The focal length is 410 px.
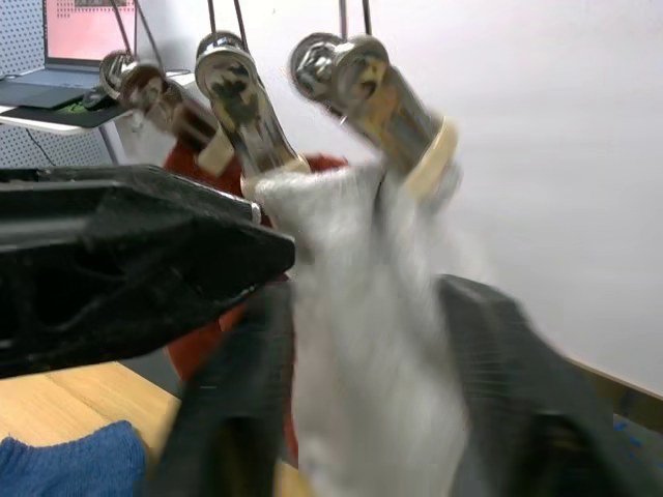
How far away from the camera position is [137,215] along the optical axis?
6.8 cm

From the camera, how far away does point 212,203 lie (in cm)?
8.0

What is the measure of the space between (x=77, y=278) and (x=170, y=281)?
0.049ft

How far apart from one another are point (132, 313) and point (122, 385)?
0.814 ft

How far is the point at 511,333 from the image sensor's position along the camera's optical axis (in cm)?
7.3

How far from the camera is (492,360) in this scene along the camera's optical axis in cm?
7.1

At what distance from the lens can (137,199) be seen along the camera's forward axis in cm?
6.9

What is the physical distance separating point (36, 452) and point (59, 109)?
0.910 m

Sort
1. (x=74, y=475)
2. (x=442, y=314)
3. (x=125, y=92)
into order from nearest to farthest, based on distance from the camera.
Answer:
(x=442, y=314) < (x=125, y=92) < (x=74, y=475)

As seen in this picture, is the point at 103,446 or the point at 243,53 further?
the point at 103,446

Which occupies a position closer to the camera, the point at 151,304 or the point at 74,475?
the point at 151,304

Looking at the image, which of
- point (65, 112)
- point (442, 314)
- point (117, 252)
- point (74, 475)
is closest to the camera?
point (117, 252)

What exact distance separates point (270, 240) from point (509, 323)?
51 millimetres

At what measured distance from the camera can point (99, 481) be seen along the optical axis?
0.222 metres

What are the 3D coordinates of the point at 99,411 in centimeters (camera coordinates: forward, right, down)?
(26.3, -15.2, 10.8)

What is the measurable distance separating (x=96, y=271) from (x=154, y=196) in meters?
0.016

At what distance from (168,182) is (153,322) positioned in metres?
0.026

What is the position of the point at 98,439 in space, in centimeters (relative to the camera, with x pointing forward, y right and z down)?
(24.0, -14.0, 11.5)

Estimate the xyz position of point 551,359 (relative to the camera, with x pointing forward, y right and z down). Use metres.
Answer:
(0.068, 0.037, 0.019)

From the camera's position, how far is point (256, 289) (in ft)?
0.291

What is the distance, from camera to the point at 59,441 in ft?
0.813

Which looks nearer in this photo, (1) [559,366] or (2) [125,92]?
(1) [559,366]

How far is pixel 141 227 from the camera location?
0.067 m
